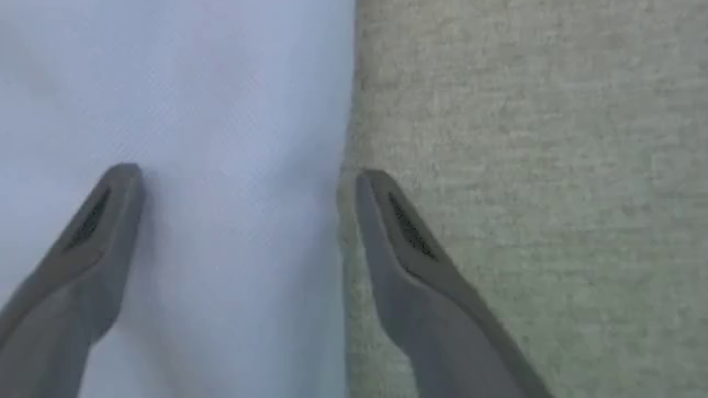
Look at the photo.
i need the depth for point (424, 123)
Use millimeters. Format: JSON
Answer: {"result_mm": 121}
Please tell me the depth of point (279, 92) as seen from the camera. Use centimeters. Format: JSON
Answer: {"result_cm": 10.2}
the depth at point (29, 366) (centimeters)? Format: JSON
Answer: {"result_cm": 6.2}
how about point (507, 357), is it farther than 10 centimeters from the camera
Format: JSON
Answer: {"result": false}
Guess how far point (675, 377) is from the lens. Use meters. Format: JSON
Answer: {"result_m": 0.105}
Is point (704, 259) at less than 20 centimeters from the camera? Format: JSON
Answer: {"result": true}
